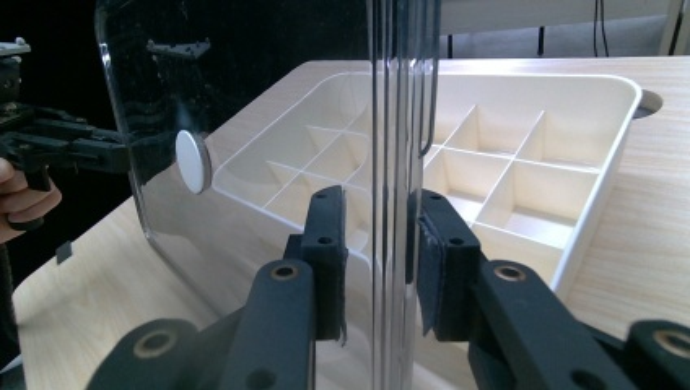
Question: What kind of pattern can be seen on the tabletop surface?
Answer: The tabletop has a pale wood-grain pattern.

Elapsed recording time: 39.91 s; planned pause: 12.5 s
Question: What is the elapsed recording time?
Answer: 39.91 s

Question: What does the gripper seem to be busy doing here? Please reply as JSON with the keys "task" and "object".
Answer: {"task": "holding or moving a clear panel by its edge", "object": "transparent plastic panel-like item"}

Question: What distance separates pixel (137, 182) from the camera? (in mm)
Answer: 308 mm

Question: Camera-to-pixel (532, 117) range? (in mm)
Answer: 284 mm

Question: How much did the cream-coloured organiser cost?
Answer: Can't tell from the photo.

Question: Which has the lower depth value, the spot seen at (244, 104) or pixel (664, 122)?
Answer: the spot seen at (244, 104)

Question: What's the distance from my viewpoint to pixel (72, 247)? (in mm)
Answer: 502 mm

